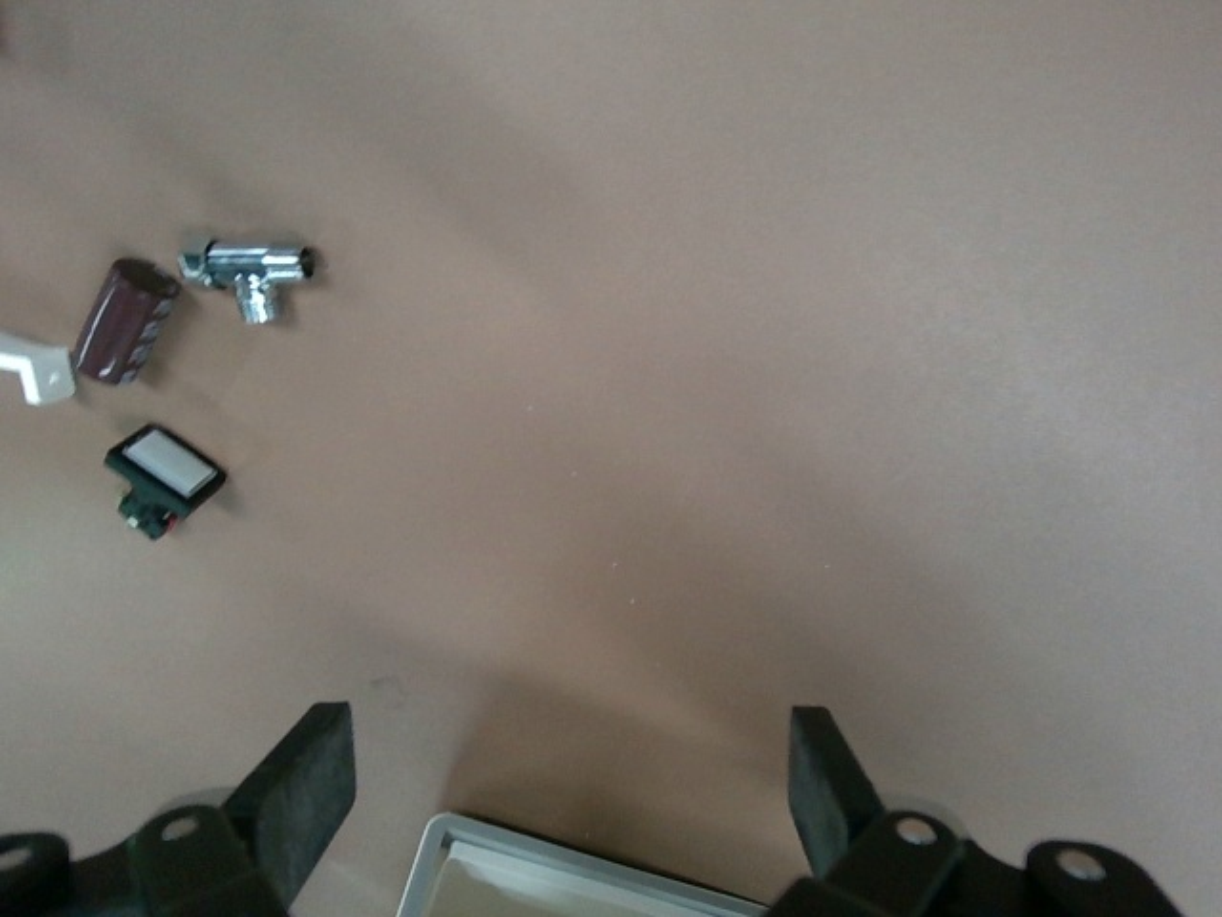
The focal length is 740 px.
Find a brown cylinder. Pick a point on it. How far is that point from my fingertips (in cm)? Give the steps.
Where the fingertips would meet: at (570, 746), depth ≈ 16.4 cm
Brown cylinder: at (126, 319), depth ≈ 36.0 cm
Forward = object depth - fingertip depth = 36.0 - 16.4 = 19.6 cm
Right of the fingertips ≈ -23.0 cm
Down from the fingertips ≈ -13.4 cm
Straight-line distance = sqrt(forward^2 + right^2 + down^2) = sqrt(19.6^2 + (-23.0)^2 + (-13.4)^2) = 33.1 cm
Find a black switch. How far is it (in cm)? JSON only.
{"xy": [168, 474], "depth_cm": 39.2}
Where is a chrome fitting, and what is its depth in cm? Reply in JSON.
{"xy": [249, 266], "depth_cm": 34.6}
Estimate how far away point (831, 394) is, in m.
0.364
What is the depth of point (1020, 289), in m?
0.334
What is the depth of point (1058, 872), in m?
0.095
